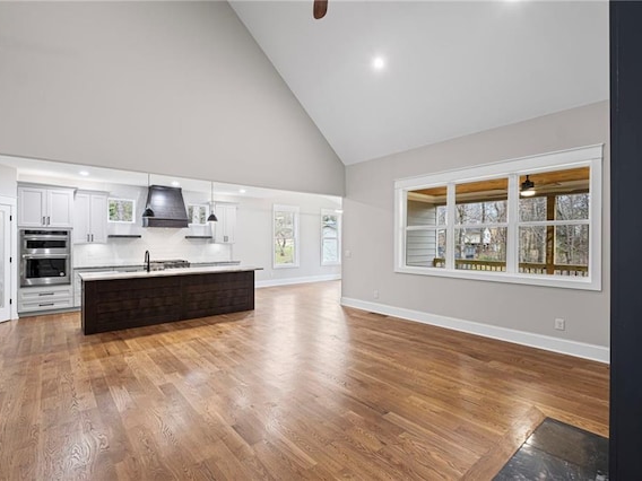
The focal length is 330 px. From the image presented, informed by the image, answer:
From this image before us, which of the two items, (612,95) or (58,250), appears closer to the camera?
(612,95)

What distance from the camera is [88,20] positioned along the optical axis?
12.9ft

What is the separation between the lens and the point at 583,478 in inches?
65.8

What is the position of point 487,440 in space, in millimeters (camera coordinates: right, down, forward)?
(1133, 1368, 2284)

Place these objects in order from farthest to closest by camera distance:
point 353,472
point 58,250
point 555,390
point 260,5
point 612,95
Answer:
point 58,250, point 260,5, point 555,390, point 353,472, point 612,95

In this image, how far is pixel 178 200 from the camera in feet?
24.9

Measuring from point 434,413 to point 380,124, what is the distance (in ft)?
14.3

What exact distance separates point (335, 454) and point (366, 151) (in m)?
5.11

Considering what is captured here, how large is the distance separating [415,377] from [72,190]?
6729mm

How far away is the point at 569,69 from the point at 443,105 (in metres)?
1.41

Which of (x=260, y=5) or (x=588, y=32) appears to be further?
(x=260, y=5)

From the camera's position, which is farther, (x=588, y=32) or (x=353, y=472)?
(x=588, y=32)

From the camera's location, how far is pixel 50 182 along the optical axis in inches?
244

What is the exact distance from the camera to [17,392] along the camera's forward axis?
2.83 metres

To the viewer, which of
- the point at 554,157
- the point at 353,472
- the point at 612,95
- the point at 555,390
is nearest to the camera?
the point at 612,95

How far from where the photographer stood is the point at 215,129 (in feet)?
16.4

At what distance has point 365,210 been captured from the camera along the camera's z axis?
639 centimetres

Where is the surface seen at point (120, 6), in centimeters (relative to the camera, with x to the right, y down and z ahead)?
(-262, -306, 418)

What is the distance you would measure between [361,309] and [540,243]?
316 centimetres

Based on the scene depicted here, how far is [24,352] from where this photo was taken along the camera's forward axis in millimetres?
3842

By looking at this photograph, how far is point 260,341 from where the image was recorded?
4401mm

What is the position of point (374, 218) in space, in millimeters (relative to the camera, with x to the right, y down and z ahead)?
(1001, -414, 6220)

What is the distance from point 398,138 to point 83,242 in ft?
20.7
